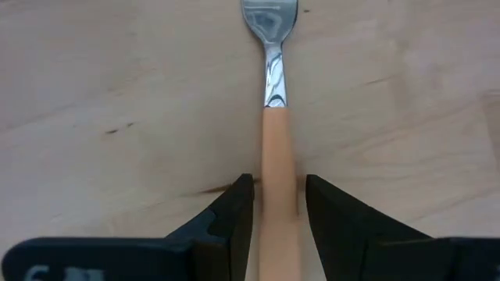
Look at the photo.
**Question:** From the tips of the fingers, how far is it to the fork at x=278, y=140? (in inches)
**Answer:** The fork at x=278, y=140 is 0.8in away.

